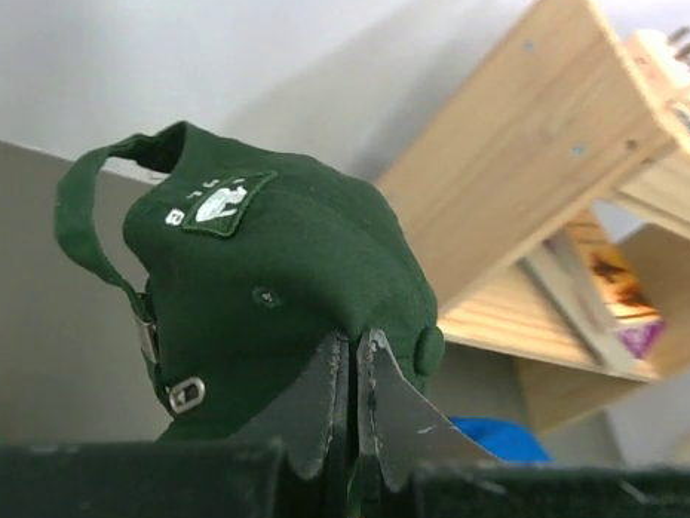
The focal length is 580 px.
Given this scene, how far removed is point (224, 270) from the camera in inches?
6.09

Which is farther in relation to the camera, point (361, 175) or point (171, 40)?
point (361, 175)

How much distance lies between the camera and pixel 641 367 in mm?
716

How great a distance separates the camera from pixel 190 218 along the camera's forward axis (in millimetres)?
165

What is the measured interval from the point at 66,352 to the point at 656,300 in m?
0.706

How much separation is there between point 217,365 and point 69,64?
560mm

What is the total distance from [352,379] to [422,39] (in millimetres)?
577

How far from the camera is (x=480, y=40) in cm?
62.6

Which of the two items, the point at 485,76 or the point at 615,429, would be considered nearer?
the point at 485,76

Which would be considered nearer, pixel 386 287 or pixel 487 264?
pixel 386 287

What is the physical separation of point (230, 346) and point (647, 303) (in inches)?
25.49

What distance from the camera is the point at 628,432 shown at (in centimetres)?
97.1

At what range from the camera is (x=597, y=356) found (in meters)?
0.667

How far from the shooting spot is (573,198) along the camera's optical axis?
41.6cm

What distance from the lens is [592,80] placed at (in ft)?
1.394

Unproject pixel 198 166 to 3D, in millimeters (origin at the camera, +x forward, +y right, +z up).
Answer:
(182, -46, 29)

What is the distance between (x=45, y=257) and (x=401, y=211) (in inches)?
15.05

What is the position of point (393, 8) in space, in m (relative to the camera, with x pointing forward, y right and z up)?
(0.588, 0.049, 0.254)

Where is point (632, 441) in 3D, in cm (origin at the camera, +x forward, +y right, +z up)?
(95.9, 48.4, -30.7)

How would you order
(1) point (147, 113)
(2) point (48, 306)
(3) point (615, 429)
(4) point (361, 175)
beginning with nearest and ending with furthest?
(2) point (48, 306)
(1) point (147, 113)
(4) point (361, 175)
(3) point (615, 429)

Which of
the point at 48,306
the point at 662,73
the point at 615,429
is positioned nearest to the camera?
the point at 662,73

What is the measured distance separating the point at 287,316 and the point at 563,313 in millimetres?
600

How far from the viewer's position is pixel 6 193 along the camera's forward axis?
63.5 centimetres
